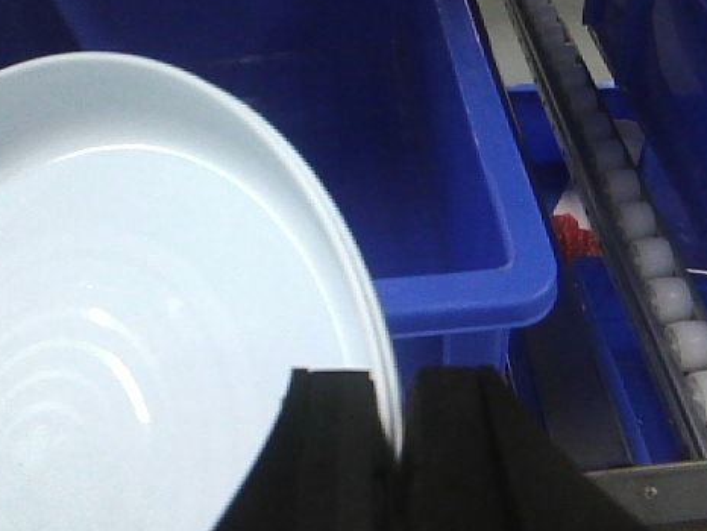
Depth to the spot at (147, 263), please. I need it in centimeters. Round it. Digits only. 16
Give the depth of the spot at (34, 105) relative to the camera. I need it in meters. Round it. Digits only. 0.16
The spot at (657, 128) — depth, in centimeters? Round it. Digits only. 55
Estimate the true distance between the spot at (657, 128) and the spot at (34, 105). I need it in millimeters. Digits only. 500
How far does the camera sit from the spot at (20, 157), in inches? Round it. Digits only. 7
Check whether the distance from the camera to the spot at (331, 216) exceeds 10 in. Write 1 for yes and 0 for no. 0
